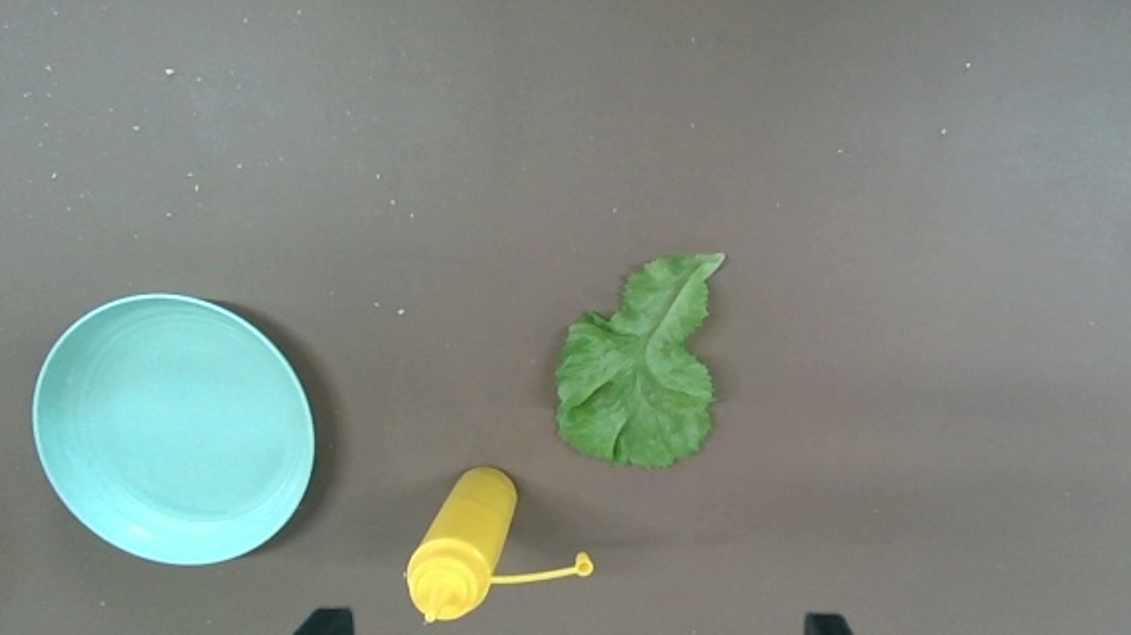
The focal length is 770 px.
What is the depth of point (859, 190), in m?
0.533
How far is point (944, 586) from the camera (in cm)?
58.5
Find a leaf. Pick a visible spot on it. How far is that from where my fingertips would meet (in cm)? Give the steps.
Where the fingertips would meet: at (587, 632), depth ≈ 16.4 cm
Leaf: at (635, 390), depth ≈ 54.9 cm
Forward = object depth − fingertip depth = 54.9 − 16.4 = 38.5 cm
Right of the fingertips ≈ 0.9 cm
Down from the fingertips ≈ -3.3 cm
Straight-line distance = √(forward² + right² + down²) = √(38.5² + 0.9² + (-3.3)²) = 38.7 cm
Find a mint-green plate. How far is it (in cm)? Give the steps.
Position in the image: (173, 418)
Edges: (71, 327), (275, 532)
Size in the image = √((275 − 71)² + (532 − 327)²) = 289 px
Actual size ≈ 19.8 cm
Depth = focal length × actual size / size in the image = 770 × 19.8 / 289 = 52.8 cm
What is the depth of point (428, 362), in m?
0.555
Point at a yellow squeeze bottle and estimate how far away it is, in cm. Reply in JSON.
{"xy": [449, 568], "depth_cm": 42.4}
